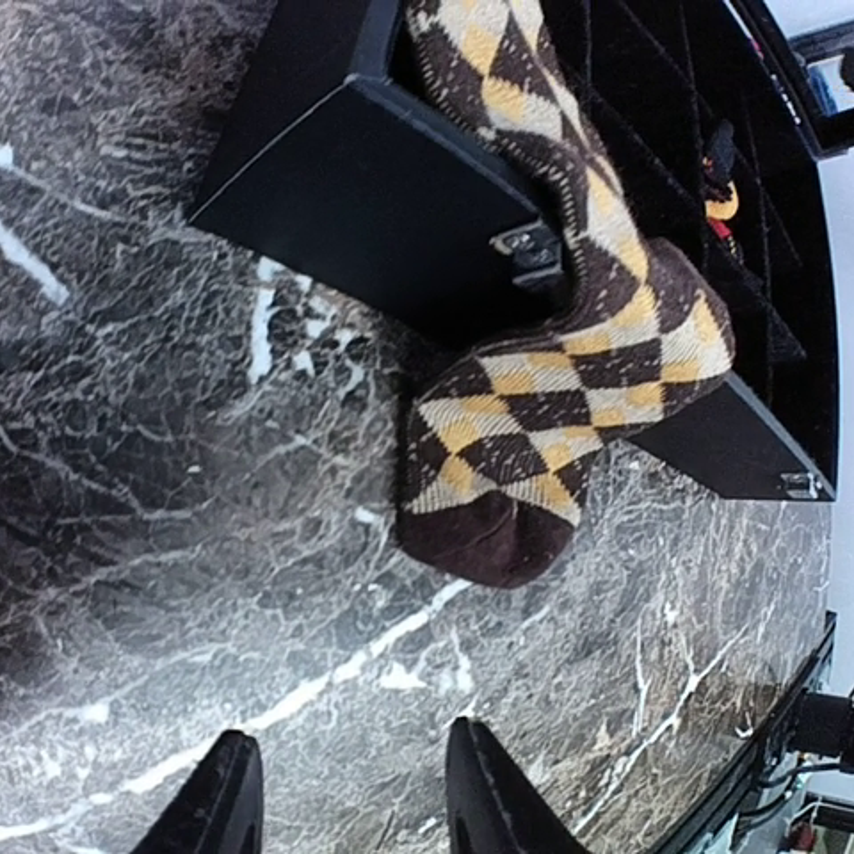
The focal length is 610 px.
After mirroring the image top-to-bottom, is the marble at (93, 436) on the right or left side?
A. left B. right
A
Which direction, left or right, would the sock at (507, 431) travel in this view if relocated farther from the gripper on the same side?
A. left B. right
B
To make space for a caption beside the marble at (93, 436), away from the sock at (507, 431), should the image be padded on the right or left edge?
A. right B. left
B
